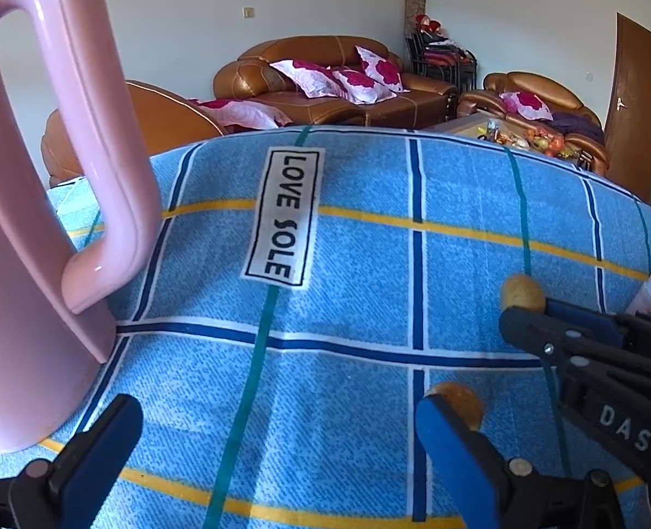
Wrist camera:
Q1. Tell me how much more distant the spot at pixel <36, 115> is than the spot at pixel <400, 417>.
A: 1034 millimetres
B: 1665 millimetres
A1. A

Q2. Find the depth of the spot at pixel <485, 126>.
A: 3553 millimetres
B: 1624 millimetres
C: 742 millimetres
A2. B

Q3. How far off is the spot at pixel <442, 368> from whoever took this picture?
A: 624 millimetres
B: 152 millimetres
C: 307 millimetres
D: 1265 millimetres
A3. B

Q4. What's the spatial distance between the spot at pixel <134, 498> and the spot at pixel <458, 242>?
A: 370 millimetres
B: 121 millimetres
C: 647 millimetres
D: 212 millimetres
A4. D

